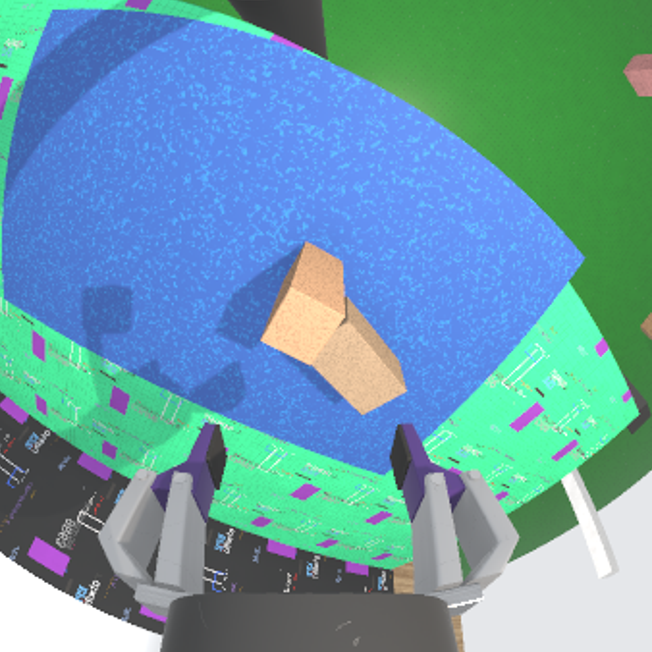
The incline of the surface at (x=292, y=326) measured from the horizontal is 0°.
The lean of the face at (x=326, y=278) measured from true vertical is 0°.
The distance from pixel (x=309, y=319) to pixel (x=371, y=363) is 11.1 centimeters.
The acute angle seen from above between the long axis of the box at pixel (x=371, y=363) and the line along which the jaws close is 49°.
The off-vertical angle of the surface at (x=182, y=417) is 90°.
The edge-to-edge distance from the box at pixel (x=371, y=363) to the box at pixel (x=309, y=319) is 1.5 centimeters.
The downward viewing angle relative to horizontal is 60°.
